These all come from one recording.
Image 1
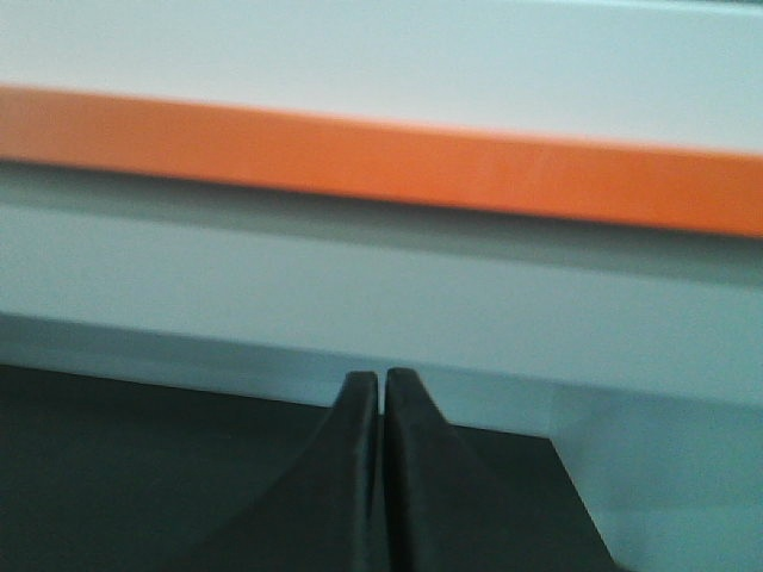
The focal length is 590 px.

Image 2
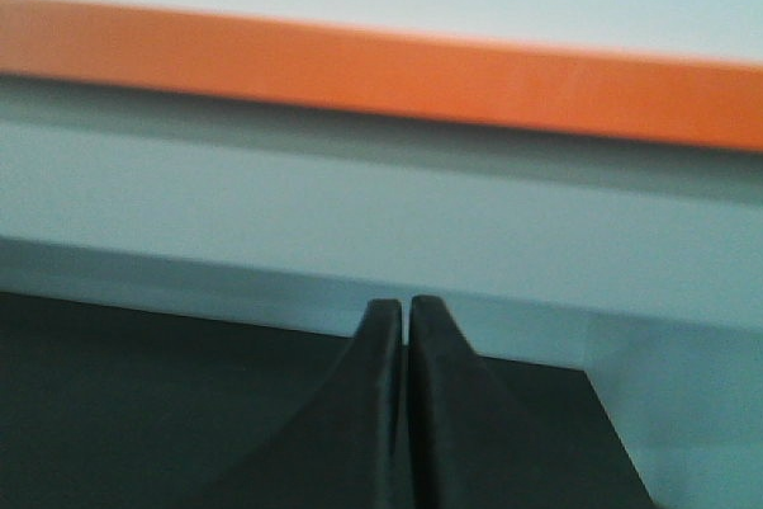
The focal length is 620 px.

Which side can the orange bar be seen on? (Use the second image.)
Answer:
right
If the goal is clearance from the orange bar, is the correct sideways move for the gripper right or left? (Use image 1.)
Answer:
left
